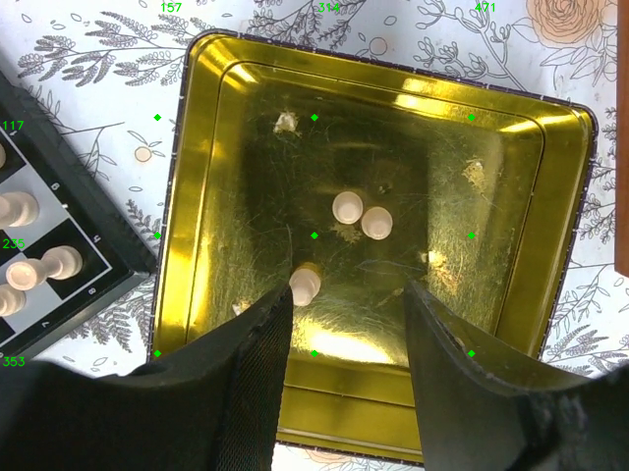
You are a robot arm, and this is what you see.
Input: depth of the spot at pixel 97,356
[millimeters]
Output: 252
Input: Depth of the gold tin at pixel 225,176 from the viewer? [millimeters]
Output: 226
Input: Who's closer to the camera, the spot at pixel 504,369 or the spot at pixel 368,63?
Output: spot at pixel 504,369
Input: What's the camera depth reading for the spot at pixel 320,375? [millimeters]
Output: 241
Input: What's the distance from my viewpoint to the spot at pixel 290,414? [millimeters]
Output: 218
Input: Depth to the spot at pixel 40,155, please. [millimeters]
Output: 219
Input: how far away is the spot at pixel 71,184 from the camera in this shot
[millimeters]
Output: 221
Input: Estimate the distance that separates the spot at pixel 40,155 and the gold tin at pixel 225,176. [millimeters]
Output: 88
